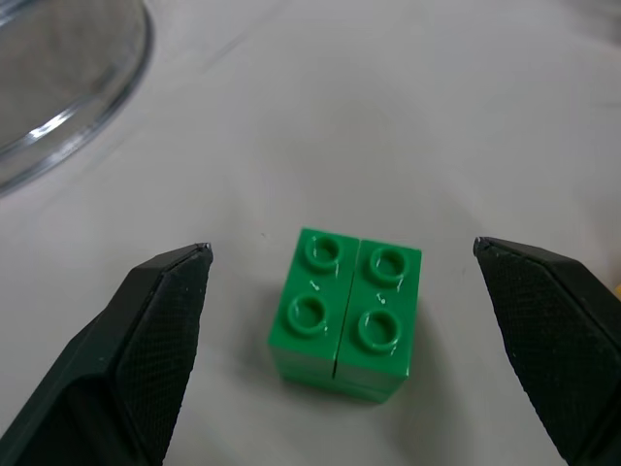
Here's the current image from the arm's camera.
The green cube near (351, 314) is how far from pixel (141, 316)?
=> It comes to 2.0 in.
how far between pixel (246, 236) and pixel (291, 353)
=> It's about 2.4 in.
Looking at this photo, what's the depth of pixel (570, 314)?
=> The camera is 2.6 in from pixel (570, 314).
